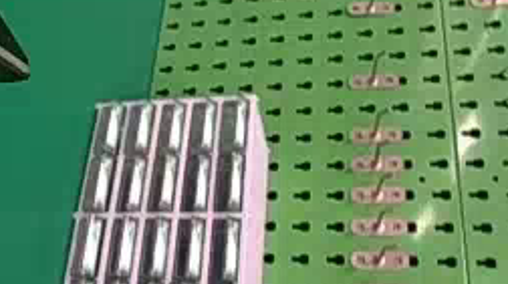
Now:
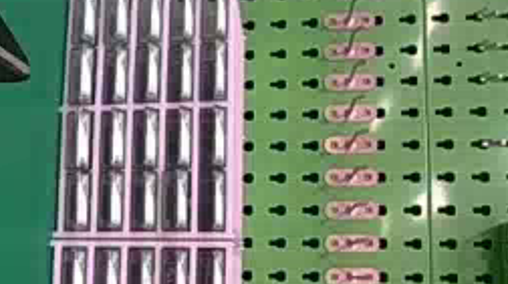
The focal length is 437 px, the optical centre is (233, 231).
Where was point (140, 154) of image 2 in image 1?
[147, 264]
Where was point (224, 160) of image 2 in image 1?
[236, 274]
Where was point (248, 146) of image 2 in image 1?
[269, 258]
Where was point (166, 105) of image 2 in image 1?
[179, 215]
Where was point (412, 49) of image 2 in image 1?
[443, 163]
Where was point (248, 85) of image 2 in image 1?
[271, 196]
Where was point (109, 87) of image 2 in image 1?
[124, 195]
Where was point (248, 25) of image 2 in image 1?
[274, 138]
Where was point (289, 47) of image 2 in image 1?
[314, 159]
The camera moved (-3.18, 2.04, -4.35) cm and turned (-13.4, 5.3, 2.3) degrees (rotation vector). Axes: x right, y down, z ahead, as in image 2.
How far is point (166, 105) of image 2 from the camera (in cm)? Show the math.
Same point in image 1: (179, 215)
Lens distortion: small
Corrected for the turn = (179, 215) rotated by (13.4, -5.3, -2.3) degrees = (132, 112)
Shift in x = 132 - 166 = -34 px
Pixels from centre = 132 - 233 = -101 px
Depth = (focal length · move right - pixels from centre · move ahead) / shift = (437 · (-3.18) - (-101) · (-4.35)) / (-34) = (-1389.66 - 439.35) / (-34) = -1829.01 / (-34) = 53.8 cm
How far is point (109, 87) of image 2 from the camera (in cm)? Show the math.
Same point in image 1: (124, 195)
Lens distortion: small
Corrected for the turn = (124, 195) rotated by (13.4, -5.3, -2.3) degrees = (70, 91)
Shift in x = 70 - 109 = -39 px
Pixels from centre = 70 - 233 = -163 px
Depth = (focal length · move right - pixels from centre · move ahead) / shift = (437 · (-3.18) - (-163) · (-4.35)) / (-39) = (-1389.66 - 709.05) / (-39) = -2098.71 / (-39) = 53.8 cm
